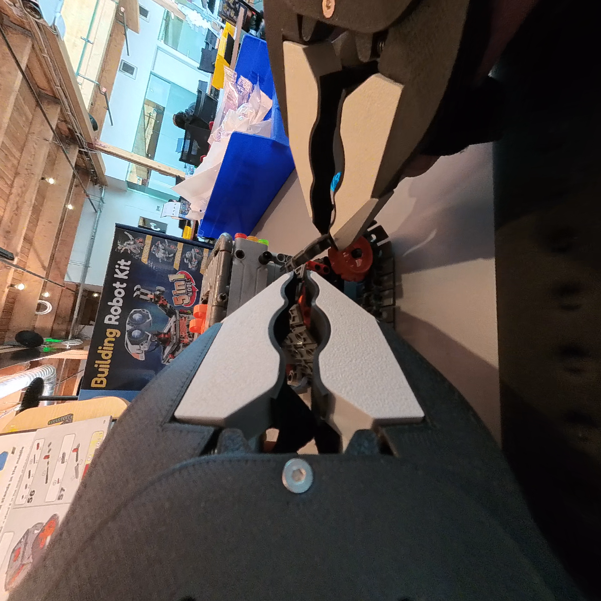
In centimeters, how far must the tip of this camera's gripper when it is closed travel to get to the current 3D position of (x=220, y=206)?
37.6

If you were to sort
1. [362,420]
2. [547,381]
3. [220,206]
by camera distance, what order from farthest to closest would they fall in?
[220,206] > [547,381] > [362,420]

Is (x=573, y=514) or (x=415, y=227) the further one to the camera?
(x=415, y=227)

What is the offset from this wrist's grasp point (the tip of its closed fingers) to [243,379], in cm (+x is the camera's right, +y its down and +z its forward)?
(-1.7, 3.8, -7.9)

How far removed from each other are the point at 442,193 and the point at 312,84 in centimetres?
10.5

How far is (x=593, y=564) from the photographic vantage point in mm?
75

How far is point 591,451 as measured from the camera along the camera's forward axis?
0.258 feet

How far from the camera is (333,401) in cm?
6.8

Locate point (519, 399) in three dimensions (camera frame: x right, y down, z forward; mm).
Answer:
(86, 39, 99)

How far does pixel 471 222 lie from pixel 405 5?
0.108m

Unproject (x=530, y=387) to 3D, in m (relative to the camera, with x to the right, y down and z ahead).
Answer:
(0.087, 0.033, 0.095)

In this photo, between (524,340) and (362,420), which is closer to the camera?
(362,420)

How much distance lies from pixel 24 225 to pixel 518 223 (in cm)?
661.8

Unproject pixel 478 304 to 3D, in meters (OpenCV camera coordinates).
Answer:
(0.093, 0.002, 0.132)

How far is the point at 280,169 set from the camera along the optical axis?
390 millimetres

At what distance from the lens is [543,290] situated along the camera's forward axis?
9.6 cm

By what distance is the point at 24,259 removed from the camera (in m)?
4.956

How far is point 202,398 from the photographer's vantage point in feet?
0.222

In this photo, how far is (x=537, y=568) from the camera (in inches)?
1.62

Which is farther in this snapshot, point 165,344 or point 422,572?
point 165,344

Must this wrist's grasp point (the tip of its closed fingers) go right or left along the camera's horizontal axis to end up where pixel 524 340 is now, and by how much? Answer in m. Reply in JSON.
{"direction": "right", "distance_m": 0.089}

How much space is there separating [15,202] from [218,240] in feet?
21.548

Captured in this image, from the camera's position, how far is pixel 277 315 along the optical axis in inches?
3.88

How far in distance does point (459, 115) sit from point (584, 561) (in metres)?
0.151

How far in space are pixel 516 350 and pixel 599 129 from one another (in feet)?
0.277

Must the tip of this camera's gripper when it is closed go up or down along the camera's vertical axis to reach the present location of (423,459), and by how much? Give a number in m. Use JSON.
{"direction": "down", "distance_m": 0.050}

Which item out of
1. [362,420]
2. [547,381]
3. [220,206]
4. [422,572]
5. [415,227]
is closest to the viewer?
[422,572]
